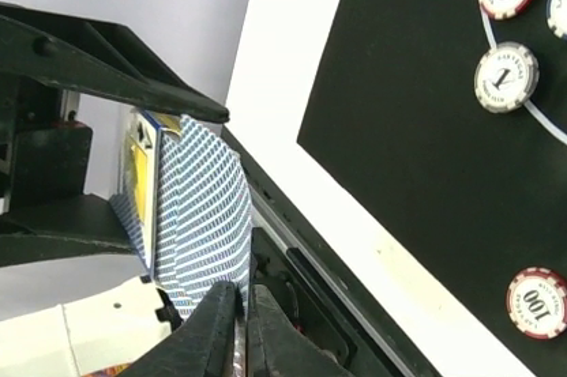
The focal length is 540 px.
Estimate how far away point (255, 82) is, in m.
0.609
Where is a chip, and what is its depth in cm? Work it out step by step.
Position in the image: (540, 301)
Edge pixels: (525, 333), (555, 272)
Size in the image = sqrt((555 - 525)^2 + (333 - 272)^2) = 68 px
True size ≈ 4.2 cm
Distance = focal length * true size / size in the image = 540 * 4.2 / 68 = 33.4 cm
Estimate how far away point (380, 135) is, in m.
0.435
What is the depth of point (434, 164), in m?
0.389
